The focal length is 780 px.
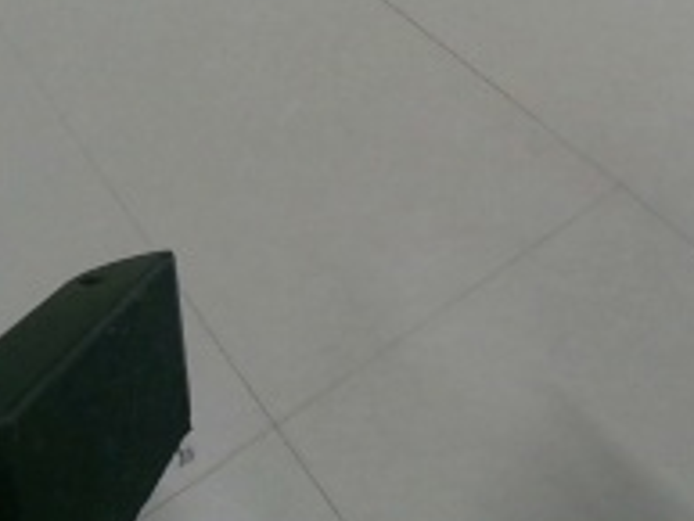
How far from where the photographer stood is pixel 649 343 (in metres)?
0.15

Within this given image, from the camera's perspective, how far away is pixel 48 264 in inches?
7.43

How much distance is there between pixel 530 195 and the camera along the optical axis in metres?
0.18

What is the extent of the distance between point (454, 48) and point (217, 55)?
0.07 m

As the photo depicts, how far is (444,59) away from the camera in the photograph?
8.22 inches

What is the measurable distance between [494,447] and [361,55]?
11.7cm

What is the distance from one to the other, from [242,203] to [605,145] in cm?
8.8

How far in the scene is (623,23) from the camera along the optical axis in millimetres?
207

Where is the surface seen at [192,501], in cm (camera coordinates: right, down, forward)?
(-2.8, 4.4, 15.0)

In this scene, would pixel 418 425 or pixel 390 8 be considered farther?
pixel 390 8

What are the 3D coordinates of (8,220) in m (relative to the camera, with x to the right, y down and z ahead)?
(-0.080, -0.010, 0.198)

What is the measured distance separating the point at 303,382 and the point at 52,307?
8.2 cm

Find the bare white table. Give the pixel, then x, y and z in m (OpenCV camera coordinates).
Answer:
(490, 84), at (0.038, -0.046, 0.200)

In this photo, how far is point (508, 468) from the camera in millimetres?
142

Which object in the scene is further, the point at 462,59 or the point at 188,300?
the point at 462,59

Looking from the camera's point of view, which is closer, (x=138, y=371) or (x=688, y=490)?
(x=138, y=371)

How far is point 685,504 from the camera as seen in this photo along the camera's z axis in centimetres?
13.2

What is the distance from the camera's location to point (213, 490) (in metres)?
0.15
